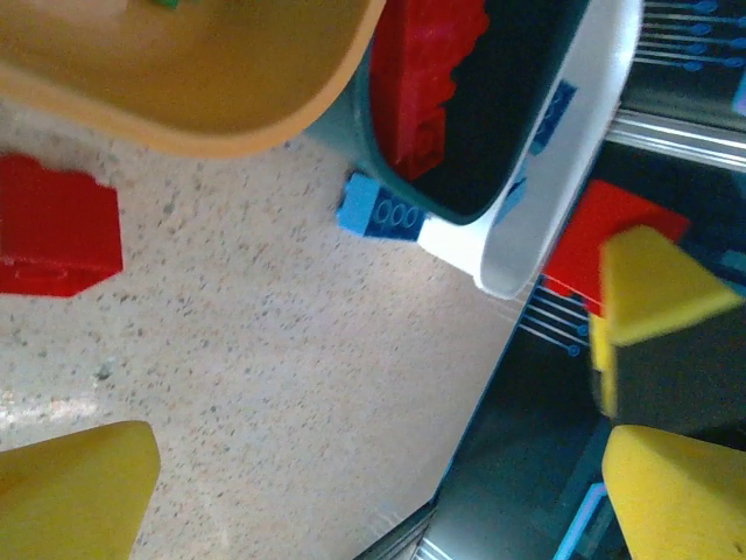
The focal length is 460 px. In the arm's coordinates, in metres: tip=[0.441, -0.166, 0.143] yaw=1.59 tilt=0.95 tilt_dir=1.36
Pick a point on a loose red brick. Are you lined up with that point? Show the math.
Loose red brick: pixel (58, 228)
Where the gripper would land if lowered vertically: (122, 270)
Error right in the picture: about -0.010 m
Error up in the picture: about 0.017 m
Picture right, in the arm's axes = (cos(yaw), sin(yaw)) = (cos(1.59), sin(1.59)) = (-0.019, 1.000)
Picture up, in the arm's axes = (-sin(yaw), cos(yaw)) = (-1.000, -0.019)
Move = error right * picture right + error up * picture up = -0.010 * (-0.019, 1.000) + 0.017 * (-1.000, -0.019) = (-0.017, -0.010) m
Goal = tip + move = (0.441, -0.166) + (-0.017, -0.010) = (0.424, -0.176) m
Distance to move = sqrt((-0.017)^2 + (-0.010)^2) = 0.01972 m
Lined up (within 0.02 m)? 0.01972 < 0.02, so yes
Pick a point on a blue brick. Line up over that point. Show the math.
Blue brick: pixel (379, 210)
Where the gripper would land if lowered vertically: (122, 270)
Error right in the picture: about 0.135 m
Error up in the picture: about -0.041 m (measured parallel to the ground, though from here the point appears above the landing spot)
Picture right, in the arm's axes = (cos(yaw), sin(yaw)) = (cos(1.59), sin(1.59)) = (-0.019, 1.000)
Picture up, in the arm's axes = (-sin(yaw), cos(yaw)) = (-1.000, -0.019)
Move = error right * picture right + error up * picture up = 0.135 * (-0.019, 1.000) + (-0.041) * (-1.000, -0.019) = (0.038, 0.136) m
Goal = tip + move = (0.441, -0.166) + (0.038, 0.136) = (0.479, -0.030) m
Distance to move = sqrt(0.038^2 + 0.136^2) = 0.141 m
Already lined up (within 0.02 m)? 0.141 >= 0.02, so no
